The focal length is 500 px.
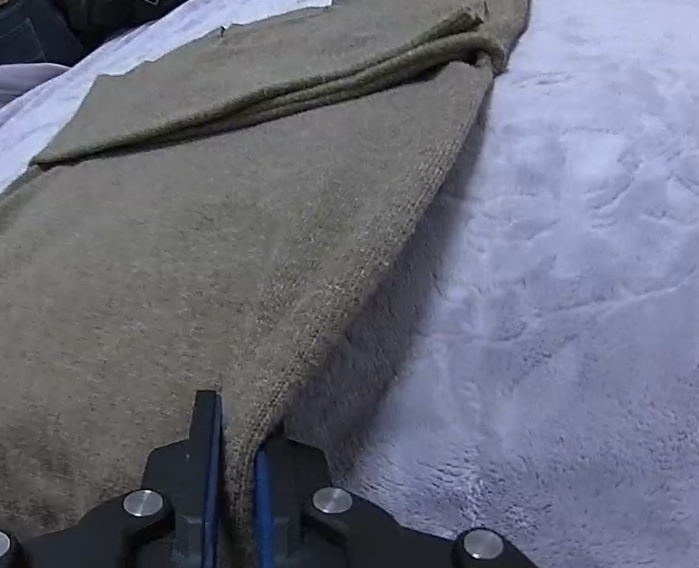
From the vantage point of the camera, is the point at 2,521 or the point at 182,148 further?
the point at 182,148

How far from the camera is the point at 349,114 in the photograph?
0.812ft

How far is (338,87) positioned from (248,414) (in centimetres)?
20.3

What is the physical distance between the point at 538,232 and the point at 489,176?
0.036 metres

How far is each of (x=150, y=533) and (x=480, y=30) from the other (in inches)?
11.00

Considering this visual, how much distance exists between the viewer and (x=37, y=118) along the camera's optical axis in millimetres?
552

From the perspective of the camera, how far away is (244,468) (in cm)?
10.0

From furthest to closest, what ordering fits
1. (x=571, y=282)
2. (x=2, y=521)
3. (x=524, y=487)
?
(x=2, y=521), (x=571, y=282), (x=524, y=487)

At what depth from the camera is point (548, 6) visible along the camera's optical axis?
0.288 m

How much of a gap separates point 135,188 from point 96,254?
5.5 cm

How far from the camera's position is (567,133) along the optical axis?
186mm

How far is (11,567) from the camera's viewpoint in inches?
2.06

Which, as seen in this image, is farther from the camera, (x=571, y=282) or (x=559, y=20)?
(x=559, y=20)

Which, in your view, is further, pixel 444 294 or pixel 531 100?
pixel 531 100

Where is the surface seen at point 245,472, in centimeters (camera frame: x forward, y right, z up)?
(9.9, -2.1, -4.1)

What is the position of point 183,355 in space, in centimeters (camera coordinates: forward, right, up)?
(18.1, -6.3, -2.8)

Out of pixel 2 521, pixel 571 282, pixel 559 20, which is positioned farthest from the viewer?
pixel 559 20

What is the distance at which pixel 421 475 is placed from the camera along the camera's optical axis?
4.99 inches

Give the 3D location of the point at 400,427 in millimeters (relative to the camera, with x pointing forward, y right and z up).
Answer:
(138, 16, -40)

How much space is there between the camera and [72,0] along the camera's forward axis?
668 millimetres

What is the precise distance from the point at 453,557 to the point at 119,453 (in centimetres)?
13.4

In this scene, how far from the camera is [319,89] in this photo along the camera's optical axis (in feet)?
0.857

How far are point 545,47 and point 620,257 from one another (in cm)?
16.5
